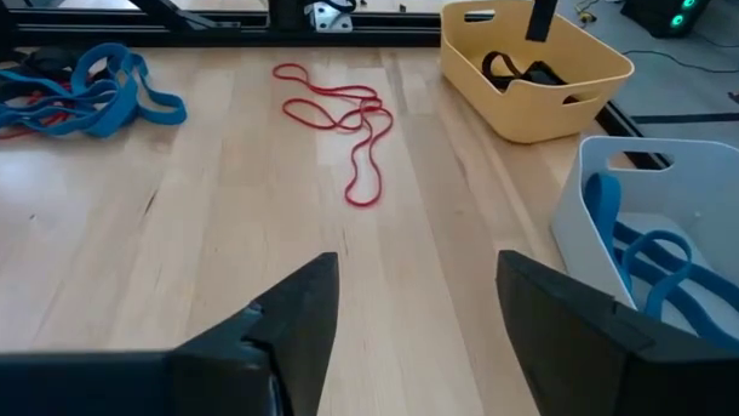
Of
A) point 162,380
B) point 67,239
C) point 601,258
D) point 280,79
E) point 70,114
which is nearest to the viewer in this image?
point 162,380

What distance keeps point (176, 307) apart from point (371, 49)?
43.1 cm

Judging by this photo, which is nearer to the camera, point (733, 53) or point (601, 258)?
point (601, 258)

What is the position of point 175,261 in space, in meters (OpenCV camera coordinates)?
(-0.149, 0.041, 0.304)

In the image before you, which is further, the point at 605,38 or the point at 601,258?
the point at 605,38

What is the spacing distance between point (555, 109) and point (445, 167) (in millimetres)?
122

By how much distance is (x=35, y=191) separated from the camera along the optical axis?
1.132 ft

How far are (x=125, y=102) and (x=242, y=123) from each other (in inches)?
4.48

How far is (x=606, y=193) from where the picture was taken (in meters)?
0.31

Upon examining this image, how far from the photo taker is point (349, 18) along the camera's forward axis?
0.57 meters

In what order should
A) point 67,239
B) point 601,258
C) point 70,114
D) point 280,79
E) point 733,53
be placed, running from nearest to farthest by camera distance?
point 601,258, point 67,239, point 70,114, point 280,79, point 733,53

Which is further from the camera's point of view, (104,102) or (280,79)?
(280,79)

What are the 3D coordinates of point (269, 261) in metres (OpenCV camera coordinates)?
(-0.077, 0.041, 0.309)

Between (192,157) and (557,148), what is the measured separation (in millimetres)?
380

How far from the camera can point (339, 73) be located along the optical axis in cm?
50.9

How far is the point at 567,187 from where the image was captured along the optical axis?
0.32 metres

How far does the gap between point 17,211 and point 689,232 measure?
57.4cm

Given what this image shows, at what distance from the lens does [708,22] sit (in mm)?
2674

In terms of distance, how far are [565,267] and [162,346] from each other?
30.5 cm

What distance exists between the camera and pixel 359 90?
48.2 centimetres

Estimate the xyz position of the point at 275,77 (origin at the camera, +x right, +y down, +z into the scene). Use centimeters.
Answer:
(-11.7, -16.3, 49.4)

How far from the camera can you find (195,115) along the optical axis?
16.99 inches

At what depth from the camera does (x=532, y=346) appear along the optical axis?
0.09 metres
